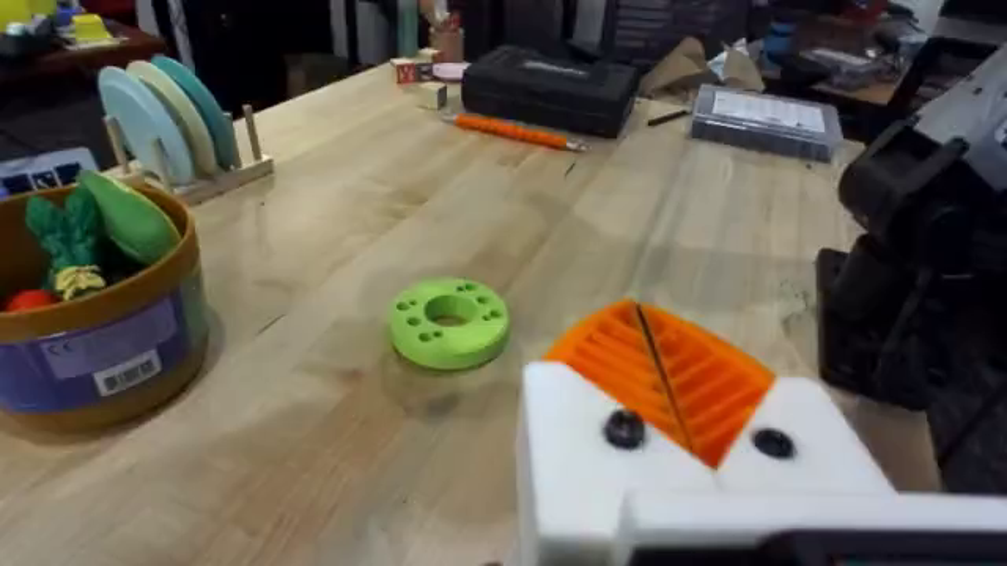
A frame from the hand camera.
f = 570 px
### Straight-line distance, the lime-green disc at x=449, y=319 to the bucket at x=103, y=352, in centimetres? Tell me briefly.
It's about 21.8 centimeters.

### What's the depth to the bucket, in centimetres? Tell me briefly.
Somewhere near 30.1 centimeters.

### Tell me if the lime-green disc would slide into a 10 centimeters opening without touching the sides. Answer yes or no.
Yes.

